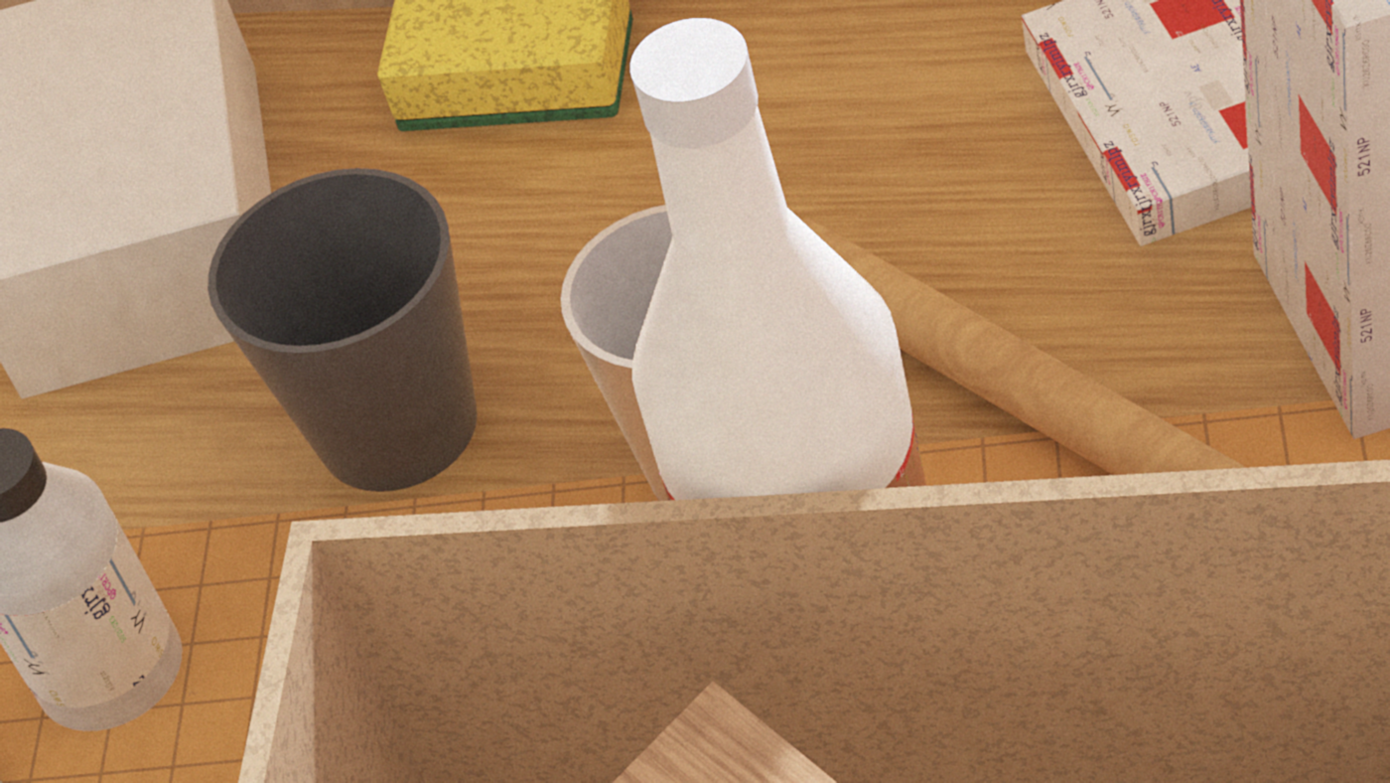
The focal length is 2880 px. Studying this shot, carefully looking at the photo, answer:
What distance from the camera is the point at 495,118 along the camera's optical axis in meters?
1.17

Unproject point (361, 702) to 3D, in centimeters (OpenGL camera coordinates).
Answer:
(-10.0, -9.3, -86.0)

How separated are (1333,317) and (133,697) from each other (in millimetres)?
433

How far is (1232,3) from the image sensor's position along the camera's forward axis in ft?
3.65

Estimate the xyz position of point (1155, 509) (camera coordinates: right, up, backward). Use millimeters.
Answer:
(125, -32, -784)

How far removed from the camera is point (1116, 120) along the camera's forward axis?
1083mm

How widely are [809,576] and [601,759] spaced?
0.395 ft

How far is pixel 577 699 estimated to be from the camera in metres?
0.88

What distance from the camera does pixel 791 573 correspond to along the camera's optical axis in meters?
0.82

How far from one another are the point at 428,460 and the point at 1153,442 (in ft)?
0.86

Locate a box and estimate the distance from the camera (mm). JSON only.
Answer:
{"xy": [1152, 103], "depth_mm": 1085}

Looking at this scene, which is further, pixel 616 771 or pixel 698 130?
pixel 616 771

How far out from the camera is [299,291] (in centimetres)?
105.7

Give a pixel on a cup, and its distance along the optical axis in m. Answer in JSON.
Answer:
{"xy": [342, 287], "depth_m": 1.066}

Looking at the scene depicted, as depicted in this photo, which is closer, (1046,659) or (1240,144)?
(1046,659)

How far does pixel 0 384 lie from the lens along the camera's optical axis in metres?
1.13

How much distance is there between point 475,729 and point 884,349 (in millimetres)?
191

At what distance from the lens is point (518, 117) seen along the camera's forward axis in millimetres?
1170

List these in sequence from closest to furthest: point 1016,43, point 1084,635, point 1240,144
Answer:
point 1084,635 → point 1240,144 → point 1016,43
